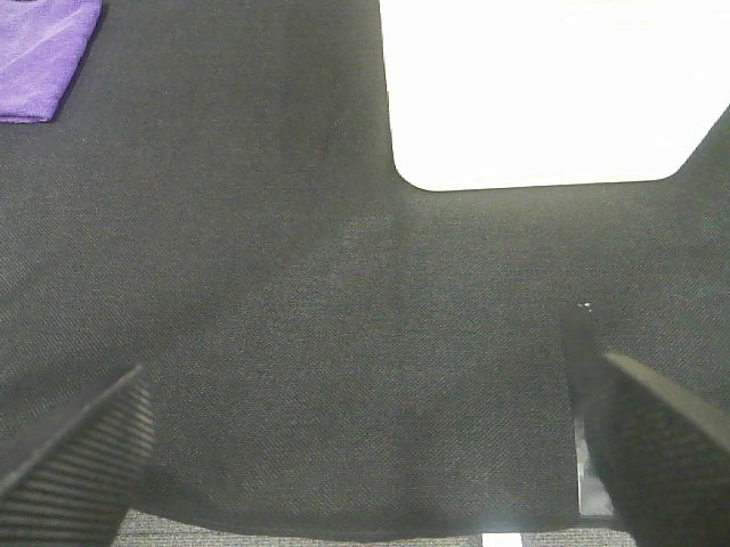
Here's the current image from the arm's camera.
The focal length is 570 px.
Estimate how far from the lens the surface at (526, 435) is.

0.328 m

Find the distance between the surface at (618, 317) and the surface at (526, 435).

0.102 m

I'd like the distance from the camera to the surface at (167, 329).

0.366 m

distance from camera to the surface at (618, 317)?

0.367 m

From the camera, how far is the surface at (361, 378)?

0.347 m

